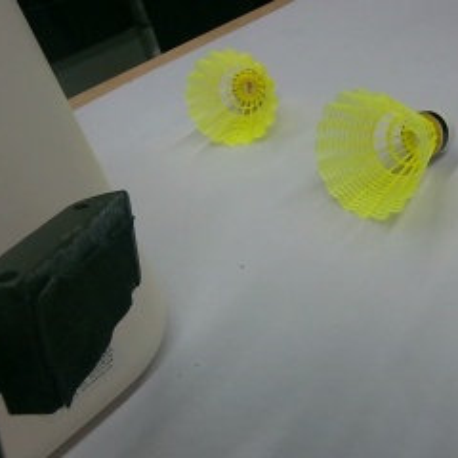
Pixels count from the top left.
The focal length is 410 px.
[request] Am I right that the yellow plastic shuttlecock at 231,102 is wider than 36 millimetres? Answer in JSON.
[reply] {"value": true}
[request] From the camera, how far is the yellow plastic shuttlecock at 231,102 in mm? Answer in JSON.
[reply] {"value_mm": 301}
